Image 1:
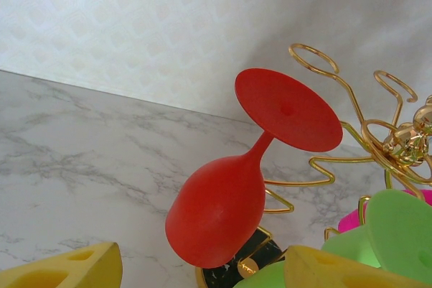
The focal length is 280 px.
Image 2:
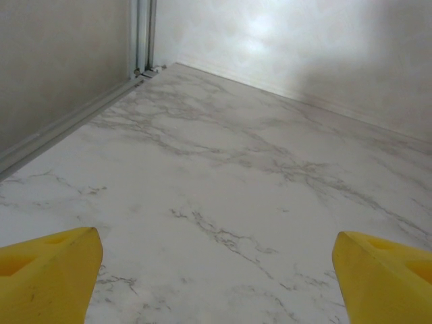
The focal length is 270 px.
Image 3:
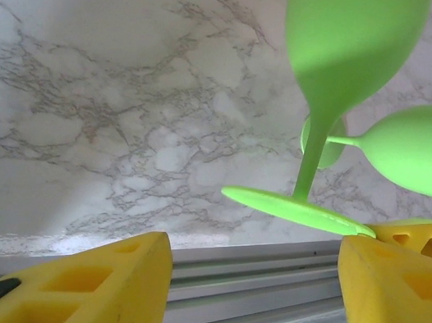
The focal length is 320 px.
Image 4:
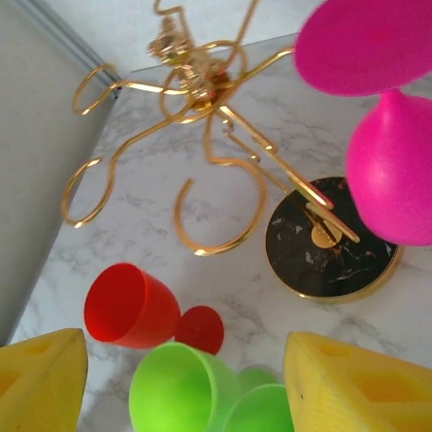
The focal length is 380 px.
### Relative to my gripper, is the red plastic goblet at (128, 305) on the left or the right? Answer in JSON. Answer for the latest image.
{"answer": "left"}

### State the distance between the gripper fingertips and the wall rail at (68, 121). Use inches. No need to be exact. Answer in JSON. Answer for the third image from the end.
{"answer_in": 11}

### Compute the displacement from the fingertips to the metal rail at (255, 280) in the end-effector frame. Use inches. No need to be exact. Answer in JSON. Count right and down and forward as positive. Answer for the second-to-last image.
{"right_in": 0, "down_in": 9, "forward_in": 7}

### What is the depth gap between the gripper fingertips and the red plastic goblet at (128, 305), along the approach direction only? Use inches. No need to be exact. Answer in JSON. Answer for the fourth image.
{"answer_in": 11}

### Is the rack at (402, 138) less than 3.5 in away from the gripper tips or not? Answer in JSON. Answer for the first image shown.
{"answer": false}

